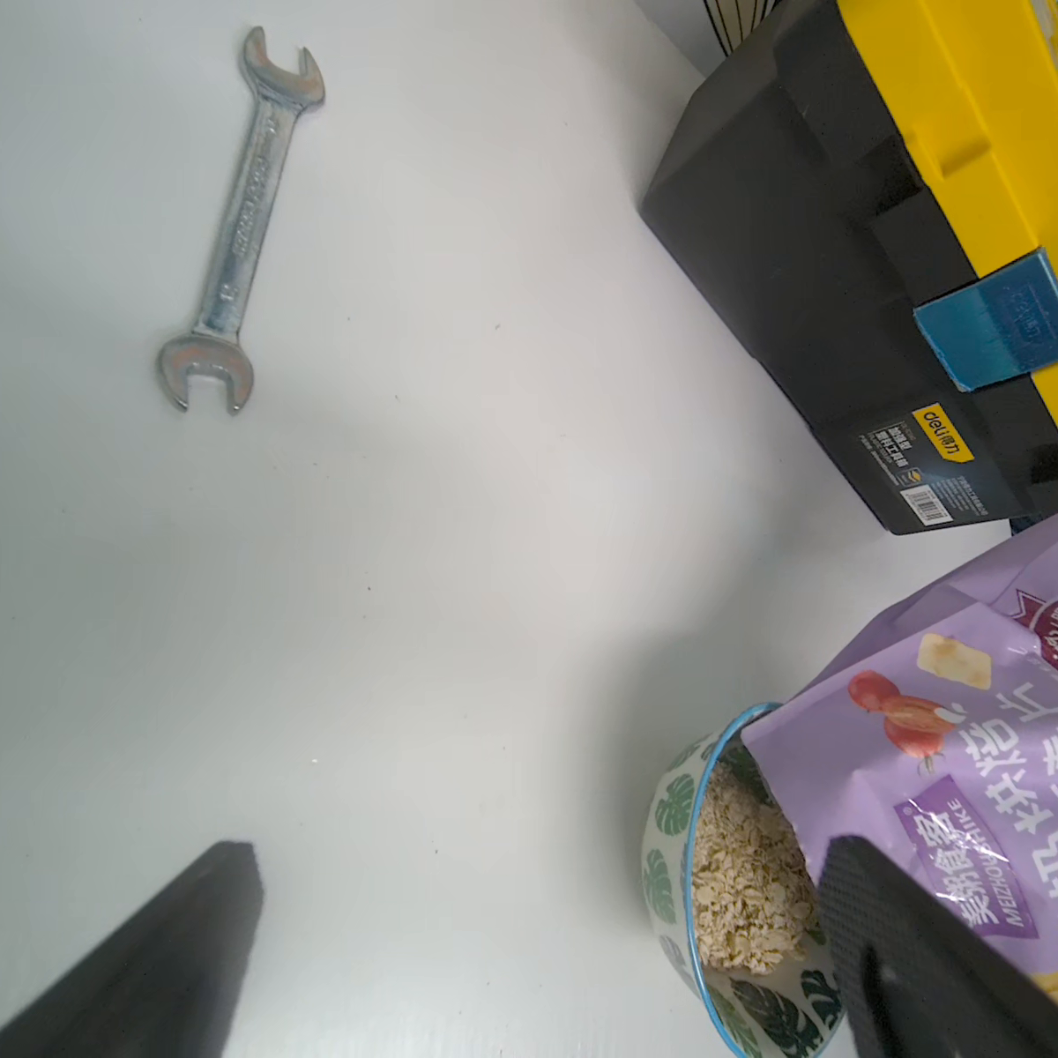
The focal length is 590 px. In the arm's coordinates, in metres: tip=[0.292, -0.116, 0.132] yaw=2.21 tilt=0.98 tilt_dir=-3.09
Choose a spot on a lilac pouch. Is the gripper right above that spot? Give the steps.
Lilac pouch: pixel (987, 736)
Going straight down, the gripper lands at: (295, 792)
Gap right in the image: about 0.203 m
Gap up in the image: about 0.013 m
Image right, in the arm's axes = (cos(yaw), sin(yaw)) = (cos(2.21), sin(2.21)) = (-0.597, 0.803)
Image up, in the arm's axes = (-sin(yaw), cos(yaw)) = (-0.803, -0.597)
Move = gap right * image right + gap up * image up = 0.203 * (-0.597, 0.803) + 0.013 * (-0.803, -0.597) = (-0.132, 0.155) m
Goal = tip + move = (0.292, -0.116) + (-0.132, 0.155) = (0.160, 0.039) m
Length of the move = sqrt((-0.132)^2 + 0.155^2) = 0.204 m
Lined up (within 0.02 m)? 0.204 >= 0.02, so no
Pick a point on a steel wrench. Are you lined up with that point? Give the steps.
Steel wrench: pixel (205, 350)
Going straight down, the gripper lands at: (295, 792)
Gap right in the image: about -0.044 m
Gap up in the image: about 0.126 m
Image right, in the arm's axes = (cos(yaw), sin(yaw)) = (cos(2.21), sin(2.21)) = (-0.597, 0.803)
Image up, in the arm's axes = (-sin(yaw), cos(yaw)) = (-0.803, -0.597)
Move = gap right * image right + gap up * image up = -0.044 * (-0.597, 0.803) + 0.126 * (-0.803, -0.597) = (-0.075, -0.111) m
Goal = tip + move = (0.292, -0.116) + (-0.075, -0.111) = (0.217, -0.227) m
Length of the move = sqrt((-0.075)^2 + (-0.111)^2) = 0.134 m
Lined up (within 0.02 m)? 0.134 >= 0.02, so no
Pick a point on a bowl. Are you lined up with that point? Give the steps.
Bowl: pixel (776, 1016)
Going straight down, the gripper lands at: (295, 792)
Gap right in the image: about 0.179 m
Gap up in the image: about -0.086 m
Image right, in the arm's axes = (cos(yaw), sin(yaw)) = (cos(2.21), sin(2.21)) = (-0.597, 0.803)
Image up, in the arm's axes = (-sin(yaw), cos(yaw)) = (-0.803, -0.597)
Move = gap right * image right + gap up * image up = 0.179 * (-0.597, 0.803) + (-0.086) * (-0.803, -0.597) = (-0.038, 0.195) m
Goal = tip + move = (0.292, -0.116) + (-0.038, 0.195) = (0.254, 0.079) m
Length of the move = sqrt((-0.038)^2 + 0.195^2) = 0.199 m
Lined up (within 0.02 m)? 0.199 >= 0.02, so no
